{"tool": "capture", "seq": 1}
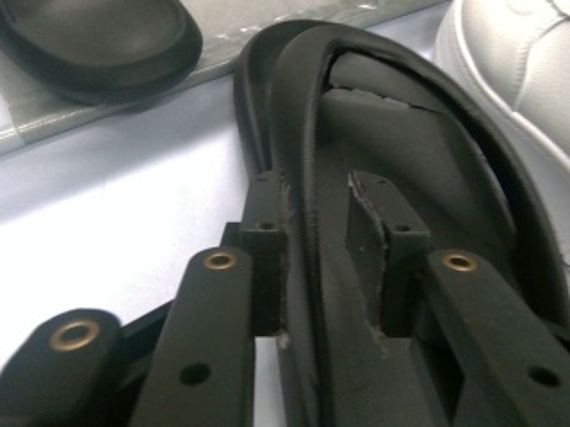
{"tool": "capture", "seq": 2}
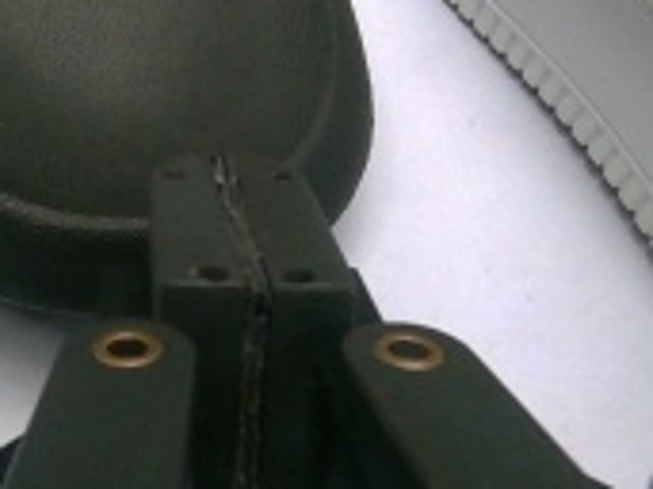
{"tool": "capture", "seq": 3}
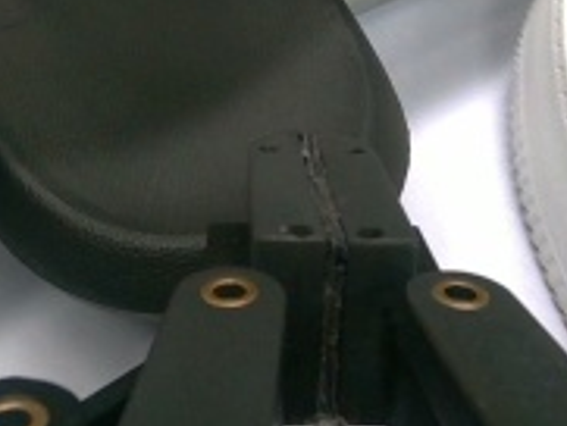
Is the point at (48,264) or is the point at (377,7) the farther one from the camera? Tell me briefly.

The farther one is the point at (377,7).

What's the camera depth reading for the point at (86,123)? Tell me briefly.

The depth is 12.6 cm.

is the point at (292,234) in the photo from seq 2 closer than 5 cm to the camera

No

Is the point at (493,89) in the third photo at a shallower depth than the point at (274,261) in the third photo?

No

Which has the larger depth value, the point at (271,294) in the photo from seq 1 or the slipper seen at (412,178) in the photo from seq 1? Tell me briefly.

The slipper seen at (412,178) in the photo from seq 1 is further.

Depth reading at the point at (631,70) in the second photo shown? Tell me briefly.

Maybe 14.9 cm.

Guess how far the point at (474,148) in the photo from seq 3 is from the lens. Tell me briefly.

Somewhere near 18.1 cm.

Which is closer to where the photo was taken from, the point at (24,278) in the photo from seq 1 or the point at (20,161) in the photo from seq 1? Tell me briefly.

Closer: the point at (24,278) in the photo from seq 1

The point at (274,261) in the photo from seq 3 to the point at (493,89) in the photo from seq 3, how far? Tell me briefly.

13.3 cm

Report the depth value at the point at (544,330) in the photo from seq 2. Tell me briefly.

The point at (544,330) in the photo from seq 2 sits about 14.6 cm away.

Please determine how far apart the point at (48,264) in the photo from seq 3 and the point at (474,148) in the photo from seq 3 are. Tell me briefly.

11.8 cm or so.

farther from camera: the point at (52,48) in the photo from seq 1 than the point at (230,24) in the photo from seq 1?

No

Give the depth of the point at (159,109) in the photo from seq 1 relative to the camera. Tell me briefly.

21.3 cm or so.

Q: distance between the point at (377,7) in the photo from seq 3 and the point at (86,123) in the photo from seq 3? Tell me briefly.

I get 11.6 cm.

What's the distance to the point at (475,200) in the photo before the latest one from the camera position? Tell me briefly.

15.7 cm, roughly.

